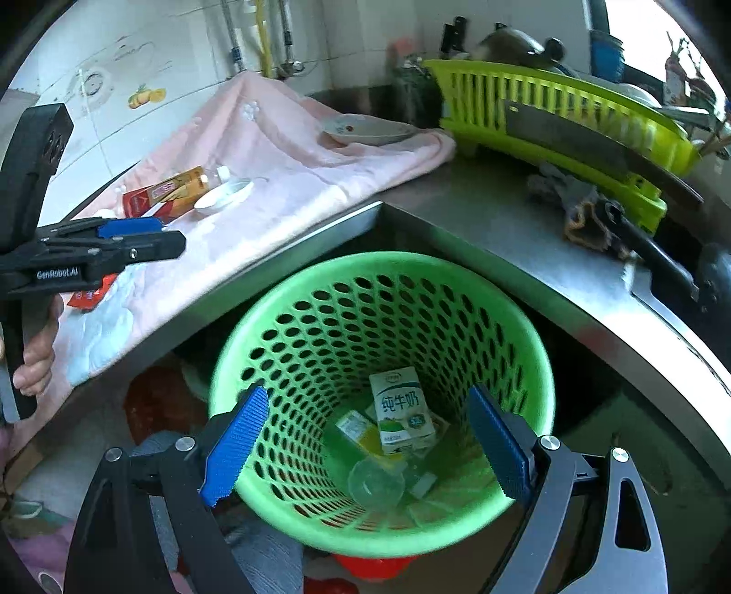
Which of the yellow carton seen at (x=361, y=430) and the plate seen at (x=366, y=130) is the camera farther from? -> the plate
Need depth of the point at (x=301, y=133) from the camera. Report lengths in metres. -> about 0.464 m
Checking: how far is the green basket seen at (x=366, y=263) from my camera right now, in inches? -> about 11.3 in
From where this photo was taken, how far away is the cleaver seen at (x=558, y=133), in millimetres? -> about 241 mm
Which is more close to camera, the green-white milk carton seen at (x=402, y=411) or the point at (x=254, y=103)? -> the green-white milk carton seen at (x=402, y=411)
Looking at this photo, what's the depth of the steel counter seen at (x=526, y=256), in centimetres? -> about 22.3 cm
